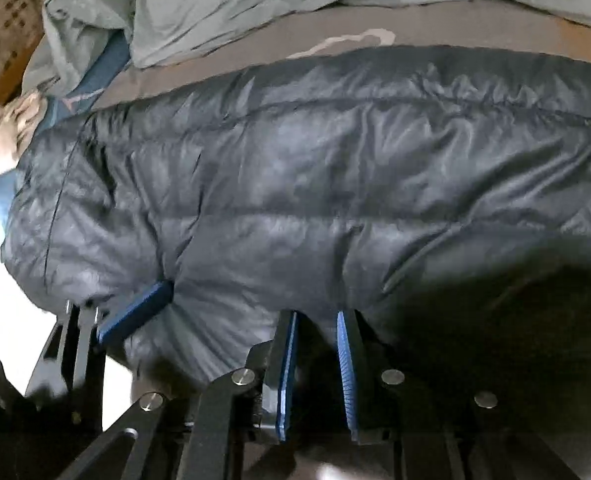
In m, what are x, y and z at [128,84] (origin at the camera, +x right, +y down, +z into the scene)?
(-0.310, -0.282, 0.446)

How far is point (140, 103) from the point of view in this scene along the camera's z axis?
0.585 feet

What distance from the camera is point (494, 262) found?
98 millimetres

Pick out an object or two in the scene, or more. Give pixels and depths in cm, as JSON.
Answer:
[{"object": "grey sheet", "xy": [227, 55], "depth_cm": 34.4}]

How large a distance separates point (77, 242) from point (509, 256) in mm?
247

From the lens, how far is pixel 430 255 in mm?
104

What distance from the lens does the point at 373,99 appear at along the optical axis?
11.4 cm

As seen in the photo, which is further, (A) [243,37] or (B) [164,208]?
(A) [243,37]

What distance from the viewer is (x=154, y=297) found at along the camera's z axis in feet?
0.509

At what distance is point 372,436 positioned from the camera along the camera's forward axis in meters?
0.063

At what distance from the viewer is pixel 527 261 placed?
0.093m

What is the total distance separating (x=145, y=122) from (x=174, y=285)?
4.15 inches

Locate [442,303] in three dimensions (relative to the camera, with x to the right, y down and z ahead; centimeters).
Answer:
(5.6, 2.5, 10.6)

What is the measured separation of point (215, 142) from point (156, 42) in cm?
43.2

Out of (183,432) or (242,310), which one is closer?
(183,432)

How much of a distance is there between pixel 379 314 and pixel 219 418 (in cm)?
7.5

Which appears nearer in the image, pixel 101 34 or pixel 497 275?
pixel 497 275

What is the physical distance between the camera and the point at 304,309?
0.126 m
